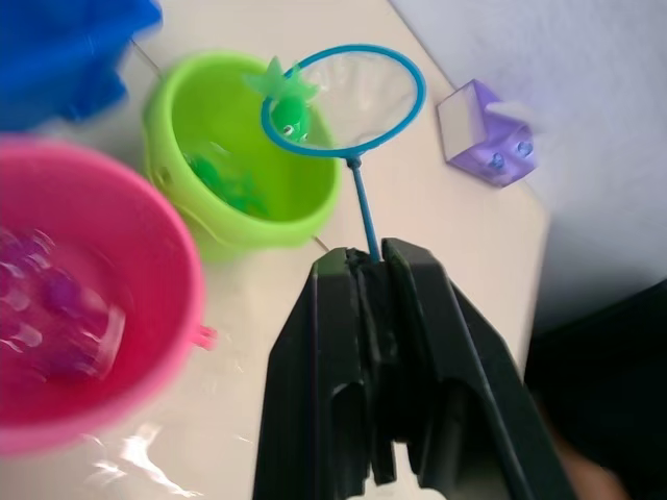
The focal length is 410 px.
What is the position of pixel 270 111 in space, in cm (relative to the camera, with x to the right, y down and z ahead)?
(-3.2, -6.7, 20.2)

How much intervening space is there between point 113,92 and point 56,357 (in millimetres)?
160

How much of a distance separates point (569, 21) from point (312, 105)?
516mm

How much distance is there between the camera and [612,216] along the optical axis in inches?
26.97

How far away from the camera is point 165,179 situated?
0.659ft

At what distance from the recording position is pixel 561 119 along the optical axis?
0.606m

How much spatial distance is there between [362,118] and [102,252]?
15.1 cm

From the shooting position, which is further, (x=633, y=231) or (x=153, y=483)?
(x=633, y=231)

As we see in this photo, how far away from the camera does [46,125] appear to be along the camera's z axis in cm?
23.2

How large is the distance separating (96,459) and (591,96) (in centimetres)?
69.0

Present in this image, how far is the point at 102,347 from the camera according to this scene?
0.683 ft

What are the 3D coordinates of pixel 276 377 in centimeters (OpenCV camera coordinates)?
(-0.9, 2.0, 6.2)

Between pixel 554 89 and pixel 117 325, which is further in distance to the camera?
pixel 554 89

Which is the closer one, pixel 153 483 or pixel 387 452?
pixel 387 452

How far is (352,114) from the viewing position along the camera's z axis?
0.620 ft

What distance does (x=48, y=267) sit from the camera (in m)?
0.201

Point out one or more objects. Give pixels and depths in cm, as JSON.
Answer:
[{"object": "green toy fish", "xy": [289, 116], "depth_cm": 19.7}]

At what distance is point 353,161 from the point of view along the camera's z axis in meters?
0.187
